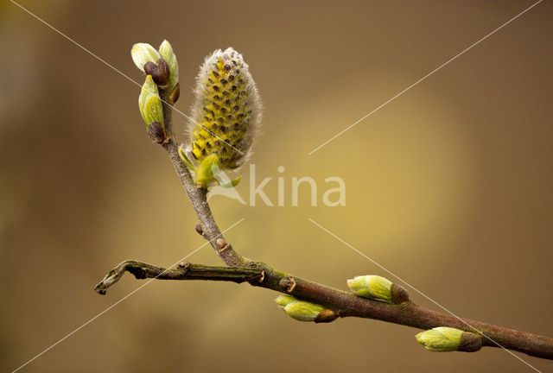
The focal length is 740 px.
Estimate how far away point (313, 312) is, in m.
0.154
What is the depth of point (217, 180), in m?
0.161
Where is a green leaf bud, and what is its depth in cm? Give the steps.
Pixel: (150, 103)
Edges: (147, 76), (149, 128)
Size in pixels = √((149 − 147)² + (128 − 76)²) = 52 px
Real size ≈ 1.1 cm
Depth = focal length × real size ÷ size in pixels = 740 × 1.1 ÷ 52 = 15.7 cm
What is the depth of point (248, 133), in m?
0.164
